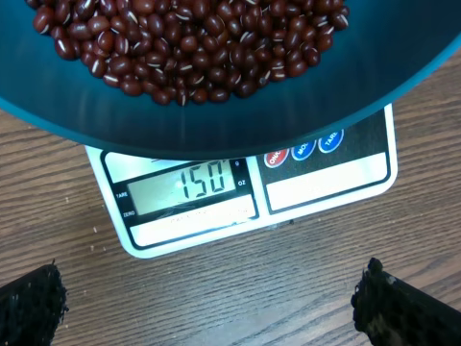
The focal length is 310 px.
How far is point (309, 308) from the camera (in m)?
0.191
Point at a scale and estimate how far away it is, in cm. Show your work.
Location: (182, 203)
Edges: (106, 204), (396, 163)
Apparent size = √((396 - 106)² + (204 - 163)²) = 293 px
Real size ≈ 15.3 cm
Depth = focal length × real size / apparent size = 310 × 15.3 / 293 = 16.2 cm
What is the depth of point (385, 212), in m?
0.186
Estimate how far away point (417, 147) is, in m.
0.181
